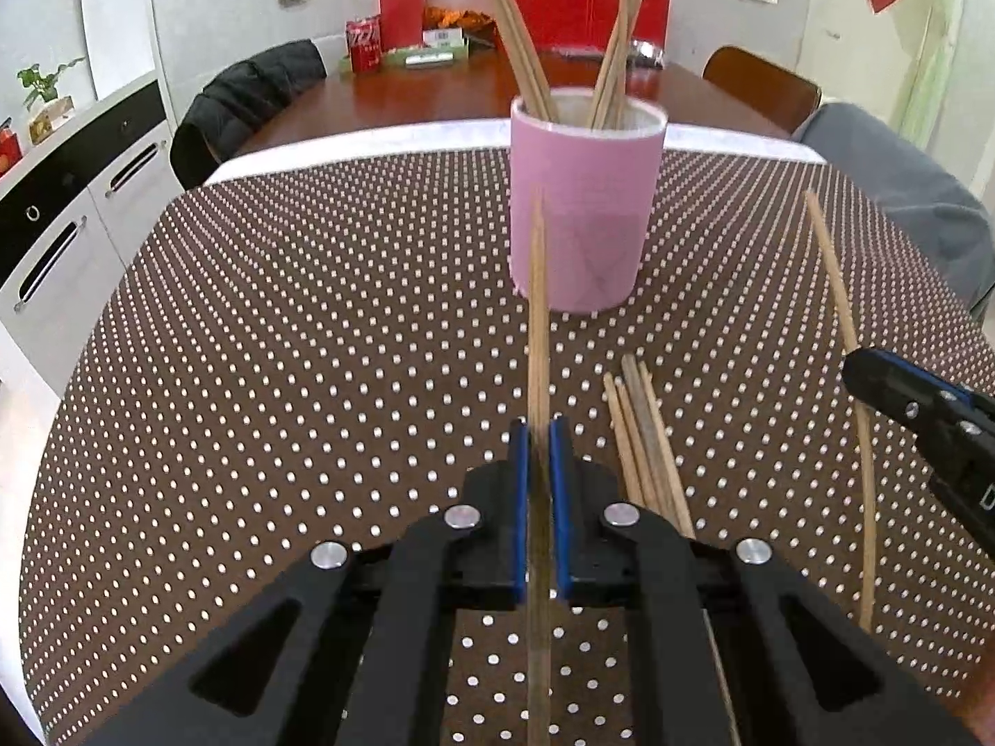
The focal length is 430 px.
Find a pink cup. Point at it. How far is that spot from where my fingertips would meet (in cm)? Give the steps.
Where the fingertips would meet: pixel (532, 436), depth ~ 13.1 cm
Pink cup: pixel (597, 178), depth ~ 18.5 cm
Forward = object depth - fingertip depth = 18.5 - 13.1 = 5.4 cm
Right of the fingertips ~ 2.9 cm
Down from the fingertips ~ -10.1 cm
Straight-line distance = sqrt(forward**2 + right**2 + down**2) = sqrt(5.4**2 + 2.9**2 + (-10.1)**2) = 11.8 cm
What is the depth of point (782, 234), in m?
0.318
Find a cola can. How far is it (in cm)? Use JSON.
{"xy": [365, 43], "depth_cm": 66.5}
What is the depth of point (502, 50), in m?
0.834
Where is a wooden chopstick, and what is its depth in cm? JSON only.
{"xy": [538, 632], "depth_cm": 9.3}
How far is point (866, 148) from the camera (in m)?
0.485
